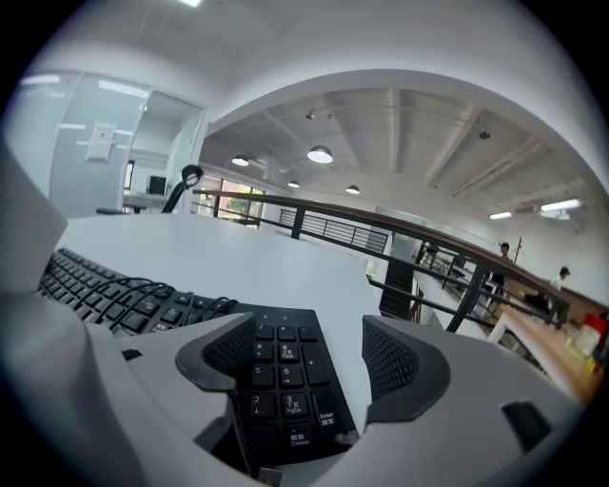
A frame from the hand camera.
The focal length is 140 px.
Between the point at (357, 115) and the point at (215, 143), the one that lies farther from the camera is the point at (215, 143).
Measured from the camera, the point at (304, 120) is 2.9 m away.
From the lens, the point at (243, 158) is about 3.6 m away.
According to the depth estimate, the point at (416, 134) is 2.5 m from the camera.
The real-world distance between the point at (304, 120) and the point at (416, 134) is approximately 2.8 m.
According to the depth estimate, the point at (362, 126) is 2.9 m from the camera.
